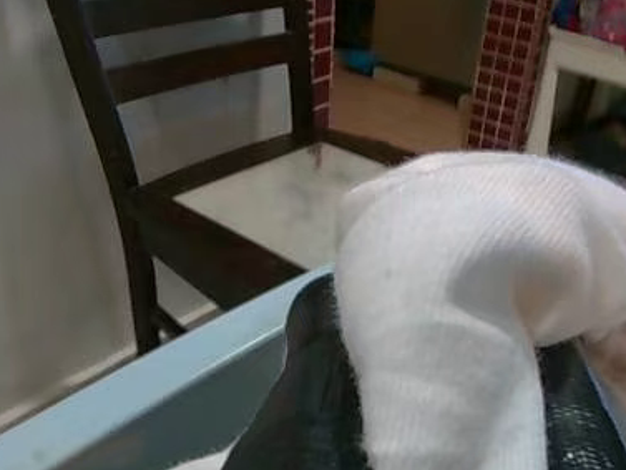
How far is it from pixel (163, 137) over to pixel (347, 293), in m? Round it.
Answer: Estimated: 0.95 m.
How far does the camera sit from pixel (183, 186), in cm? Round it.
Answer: 87 cm or so.
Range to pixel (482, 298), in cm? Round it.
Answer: About 6 cm.
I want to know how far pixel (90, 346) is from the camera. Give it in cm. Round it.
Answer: 106 cm, roughly.
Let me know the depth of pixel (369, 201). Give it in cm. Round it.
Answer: It's about 7 cm away.
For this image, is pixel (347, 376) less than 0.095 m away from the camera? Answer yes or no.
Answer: yes
